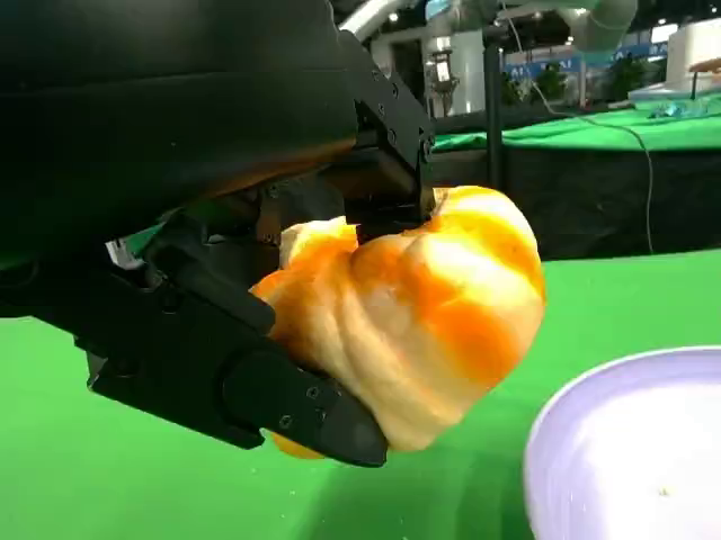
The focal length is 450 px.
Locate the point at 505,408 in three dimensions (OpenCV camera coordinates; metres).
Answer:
(0.073, 0.073, 0.234)

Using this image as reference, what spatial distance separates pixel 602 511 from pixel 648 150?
0.656 meters

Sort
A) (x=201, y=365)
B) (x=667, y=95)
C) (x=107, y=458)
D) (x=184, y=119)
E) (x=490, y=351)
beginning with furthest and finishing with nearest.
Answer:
(x=667, y=95)
(x=107, y=458)
(x=490, y=351)
(x=201, y=365)
(x=184, y=119)

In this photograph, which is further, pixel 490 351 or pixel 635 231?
pixel 635 231

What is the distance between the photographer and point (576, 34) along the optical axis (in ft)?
4.134

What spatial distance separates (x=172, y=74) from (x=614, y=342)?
11.58 inches

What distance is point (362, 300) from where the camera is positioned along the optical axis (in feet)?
0.374

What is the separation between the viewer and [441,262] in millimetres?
113

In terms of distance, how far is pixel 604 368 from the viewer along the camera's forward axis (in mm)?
213

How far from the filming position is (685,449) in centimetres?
18.4

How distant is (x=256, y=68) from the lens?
0.069 metres

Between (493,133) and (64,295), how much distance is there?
0.703 meters

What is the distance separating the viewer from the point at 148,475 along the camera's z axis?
0.738 ft

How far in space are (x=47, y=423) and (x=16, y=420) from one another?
0.030 metres

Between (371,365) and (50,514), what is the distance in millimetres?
206

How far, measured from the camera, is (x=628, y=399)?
0.688ft

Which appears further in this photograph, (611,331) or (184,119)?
(611,331)

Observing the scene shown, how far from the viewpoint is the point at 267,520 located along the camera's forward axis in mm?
188

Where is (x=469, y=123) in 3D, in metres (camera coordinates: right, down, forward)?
(0.246, -0.358, 1.060)

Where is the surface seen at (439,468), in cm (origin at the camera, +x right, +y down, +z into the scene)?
(3.3, 9.0, 20.1)

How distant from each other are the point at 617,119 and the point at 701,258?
496mm

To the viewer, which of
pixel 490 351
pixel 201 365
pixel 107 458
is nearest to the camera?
pixel 201 365

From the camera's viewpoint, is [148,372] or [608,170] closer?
[148,372]
